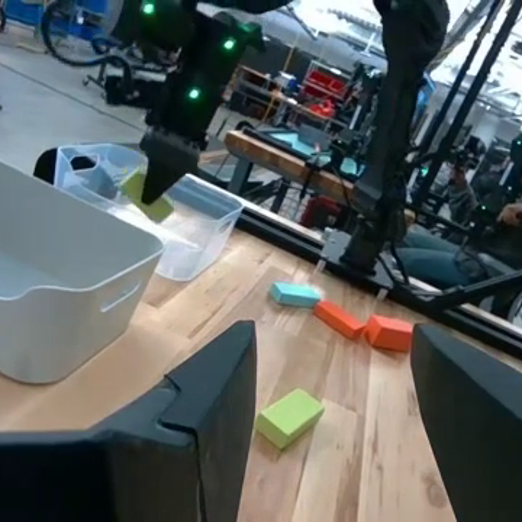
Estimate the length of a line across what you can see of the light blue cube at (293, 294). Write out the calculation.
Actual size ≈ 6.6 cm
Endpoints: (270, 292), (320, 298)
Apparent size = √((320 − 270)² + (298 − 292)²) = 50 px
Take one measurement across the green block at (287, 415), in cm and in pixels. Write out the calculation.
Actual size ≈ 2.9 cm
Endpoints: (277, 402), (302, 433)
Apparent size = √((302 − 277)² + (433 − 402)²) = 40 px
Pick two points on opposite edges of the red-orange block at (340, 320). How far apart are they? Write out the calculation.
Actual size ≈ 6.3 cm
Endpoints: (318, 305), (359, 333)
Apparent size = √((359 − 318)² + (333 − 305)²) = 50 px
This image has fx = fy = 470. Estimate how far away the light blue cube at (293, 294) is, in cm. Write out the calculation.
Distance from the camera = focal length × actual size ÷ apparent size = 470 × 6.6 ÷ 50 = 62.0 cm
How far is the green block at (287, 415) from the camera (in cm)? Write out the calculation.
Distance from the camera = focal length × actual size ÷ apparent size = 470 × 2.9 ÷ 40 = 34.1 cm
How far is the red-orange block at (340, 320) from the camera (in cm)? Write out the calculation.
Distance from the camera = focal length × actual size ÷ apparent size = 470 × 6.3 ÷ 50 = 59.2 cm
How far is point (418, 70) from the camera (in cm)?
59.9
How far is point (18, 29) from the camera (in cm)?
458.6
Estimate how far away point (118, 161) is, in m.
0.647
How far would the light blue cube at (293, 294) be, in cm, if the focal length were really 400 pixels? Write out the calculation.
Distance from the camera = focal length × actual size ÷ apparent size = 400 × 6.6 ÷ 50 = 52.8 cm
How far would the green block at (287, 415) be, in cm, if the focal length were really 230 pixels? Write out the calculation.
Distance from the camera = focal length × actual size ÷ apparent size = 230 × 2.9 ÷ 40 = 16.7 cm
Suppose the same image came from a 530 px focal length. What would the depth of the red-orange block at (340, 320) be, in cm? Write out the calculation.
Distance from the camera = focal length × actual size ÷ apparent size = 530 × 6.3 ÷ 50 = 66.8 cm
